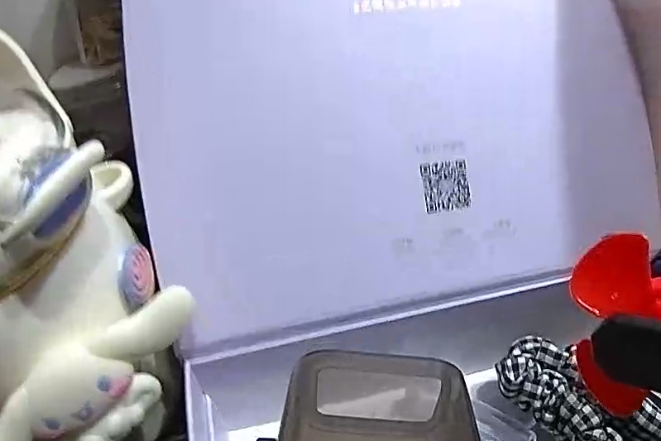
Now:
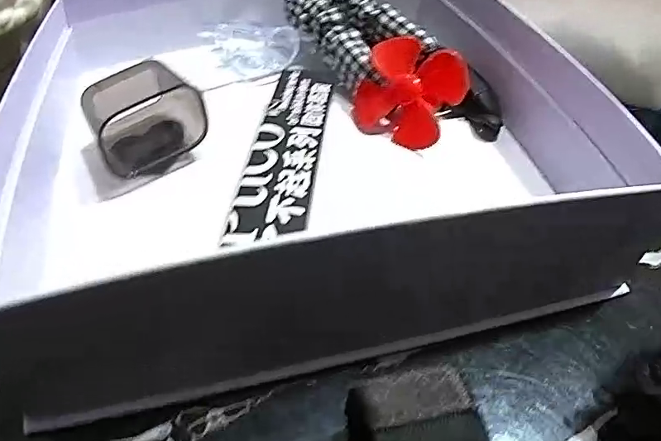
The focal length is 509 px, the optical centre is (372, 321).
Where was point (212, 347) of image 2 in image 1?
out of view
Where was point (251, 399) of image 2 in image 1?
out of view
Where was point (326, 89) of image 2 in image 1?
out of view
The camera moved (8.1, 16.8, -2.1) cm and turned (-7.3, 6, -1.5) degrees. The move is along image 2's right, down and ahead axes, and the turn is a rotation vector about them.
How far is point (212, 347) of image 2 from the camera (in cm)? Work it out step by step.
In image 1: out of view, so can't triangulate
Depth by eye ≈ 12.9 cm
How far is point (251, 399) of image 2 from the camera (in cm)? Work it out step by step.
In image 1: out of view, so can't triangulate
Depth by eye ≈ 14.9 cm
